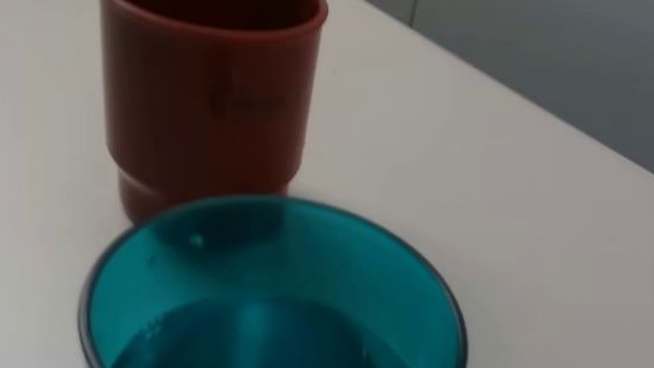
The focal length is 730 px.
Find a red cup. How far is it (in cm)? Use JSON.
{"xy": [208, 69], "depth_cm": 24.4}
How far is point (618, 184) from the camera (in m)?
0.400
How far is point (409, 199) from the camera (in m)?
0.354
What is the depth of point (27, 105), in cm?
35.0
